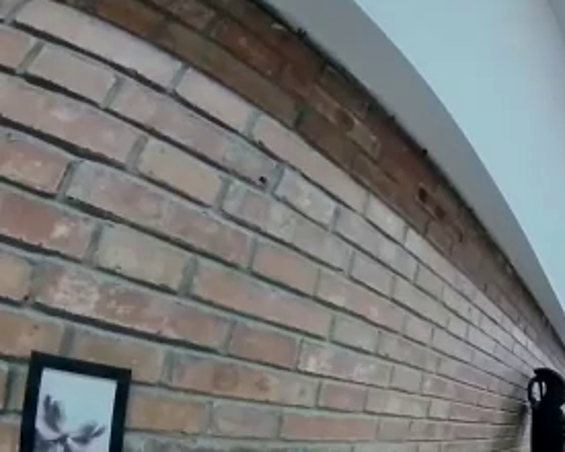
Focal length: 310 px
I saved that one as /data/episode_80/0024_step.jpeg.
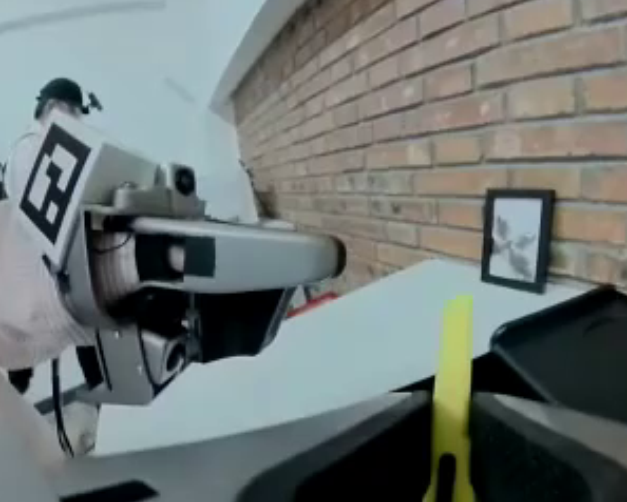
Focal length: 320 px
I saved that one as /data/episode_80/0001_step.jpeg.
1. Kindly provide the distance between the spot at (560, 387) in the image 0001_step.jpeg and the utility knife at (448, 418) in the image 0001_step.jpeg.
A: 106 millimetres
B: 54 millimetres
A: 106 millimetres
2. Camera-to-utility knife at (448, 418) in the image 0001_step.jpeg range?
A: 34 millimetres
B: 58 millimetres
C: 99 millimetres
C: 99 millimetres
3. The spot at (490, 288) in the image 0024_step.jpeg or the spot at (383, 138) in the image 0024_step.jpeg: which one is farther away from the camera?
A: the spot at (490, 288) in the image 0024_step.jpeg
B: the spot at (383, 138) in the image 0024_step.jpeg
A: the spot at (490, 288) in the image 0024_step.jpeg
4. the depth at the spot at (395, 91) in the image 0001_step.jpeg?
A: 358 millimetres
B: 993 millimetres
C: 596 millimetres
C: 596 millimetres
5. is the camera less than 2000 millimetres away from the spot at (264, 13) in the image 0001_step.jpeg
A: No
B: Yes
B: Yes
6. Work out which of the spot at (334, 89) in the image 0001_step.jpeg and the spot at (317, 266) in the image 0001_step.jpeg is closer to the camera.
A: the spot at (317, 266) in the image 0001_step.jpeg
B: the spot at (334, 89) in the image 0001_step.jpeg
A: the spot at (317, 266) in the image 0001_step.jpeg
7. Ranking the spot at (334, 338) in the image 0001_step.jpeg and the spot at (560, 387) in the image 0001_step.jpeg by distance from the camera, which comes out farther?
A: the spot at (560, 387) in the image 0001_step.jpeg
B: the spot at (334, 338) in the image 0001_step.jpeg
B: the spot at (334, 338) in the image 0001_step.jpeg
